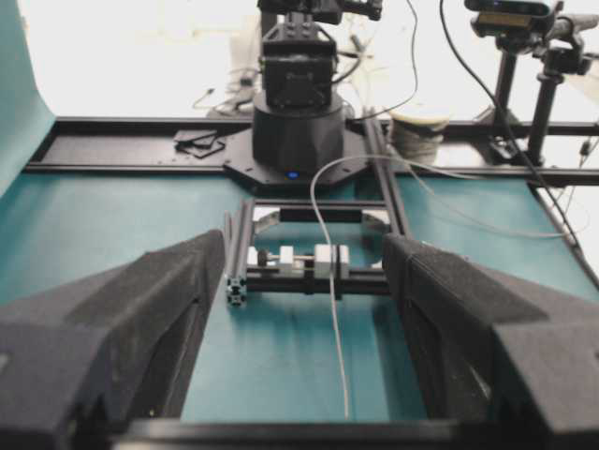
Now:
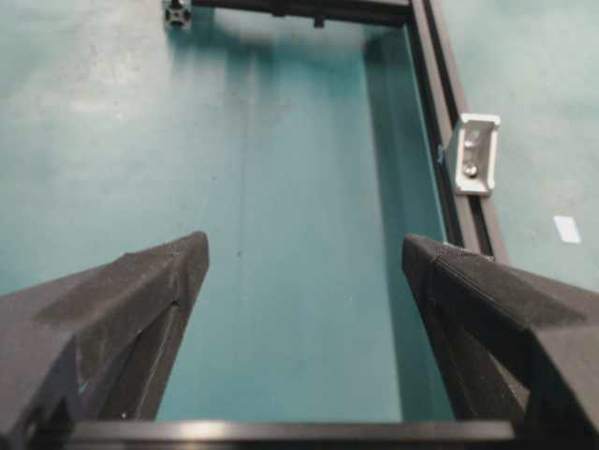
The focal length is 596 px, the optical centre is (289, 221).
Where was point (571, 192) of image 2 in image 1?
hidden
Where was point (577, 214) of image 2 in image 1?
hidden
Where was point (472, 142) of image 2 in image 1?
hidden
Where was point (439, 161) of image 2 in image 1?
hidden
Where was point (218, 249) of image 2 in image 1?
out of view
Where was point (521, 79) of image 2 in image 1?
hidden
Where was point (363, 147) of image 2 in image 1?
[377, 394]
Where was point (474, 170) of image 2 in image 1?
hidden
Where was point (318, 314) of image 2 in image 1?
out of view
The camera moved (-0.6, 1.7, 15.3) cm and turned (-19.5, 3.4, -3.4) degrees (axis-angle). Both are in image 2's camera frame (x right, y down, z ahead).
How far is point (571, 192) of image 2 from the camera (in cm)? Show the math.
Match in image 1: hidden, so can't triangulate
Depth ≈ 35.0 cm
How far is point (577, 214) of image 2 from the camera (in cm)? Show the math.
Match in image 1: hidden, so can't triangulate
Depth ≈ 33.9 cm
